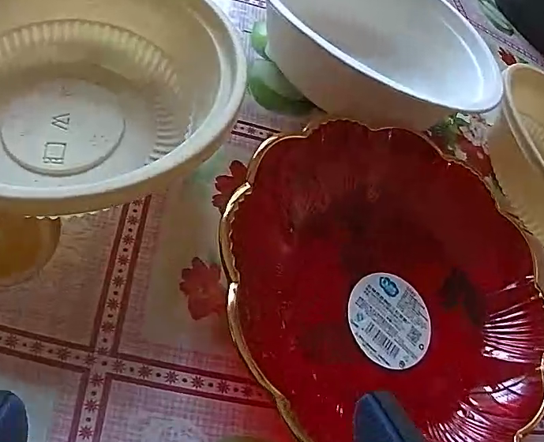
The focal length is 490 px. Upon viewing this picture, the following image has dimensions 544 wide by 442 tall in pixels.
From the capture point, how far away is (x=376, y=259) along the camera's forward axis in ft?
0.71

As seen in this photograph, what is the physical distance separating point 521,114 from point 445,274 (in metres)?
0.17

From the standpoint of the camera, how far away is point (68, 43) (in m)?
0.22

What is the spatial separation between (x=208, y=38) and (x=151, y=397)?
0.15m

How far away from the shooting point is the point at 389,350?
19.5 centimetres

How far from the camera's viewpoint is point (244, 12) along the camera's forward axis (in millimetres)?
290

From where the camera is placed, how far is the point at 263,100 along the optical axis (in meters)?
0.25

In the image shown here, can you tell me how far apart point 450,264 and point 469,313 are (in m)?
0.03

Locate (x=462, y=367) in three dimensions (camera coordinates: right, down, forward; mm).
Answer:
(88, 63, 203)

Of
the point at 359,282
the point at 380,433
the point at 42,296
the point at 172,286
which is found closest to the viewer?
the point at 380,433

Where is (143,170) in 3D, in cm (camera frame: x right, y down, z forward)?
(-3.9, -1.6, 14.7)

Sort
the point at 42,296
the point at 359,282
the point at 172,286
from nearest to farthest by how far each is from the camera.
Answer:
the point at 42,296, the point at 172,286, the point at 359,282

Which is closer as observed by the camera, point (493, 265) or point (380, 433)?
point (380, 433)

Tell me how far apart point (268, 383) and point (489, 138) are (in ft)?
0.75

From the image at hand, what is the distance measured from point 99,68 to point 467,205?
0.19 metres

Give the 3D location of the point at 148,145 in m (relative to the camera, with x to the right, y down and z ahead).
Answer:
(-0.053, -0.033, 0.207)

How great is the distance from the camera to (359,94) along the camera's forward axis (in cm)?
21.6

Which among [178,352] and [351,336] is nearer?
[178,352]

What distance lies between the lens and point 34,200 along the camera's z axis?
0.13 m

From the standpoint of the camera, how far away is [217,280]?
18.7 cm

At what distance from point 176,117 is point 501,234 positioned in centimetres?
16.6

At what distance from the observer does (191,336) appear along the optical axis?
171 mm
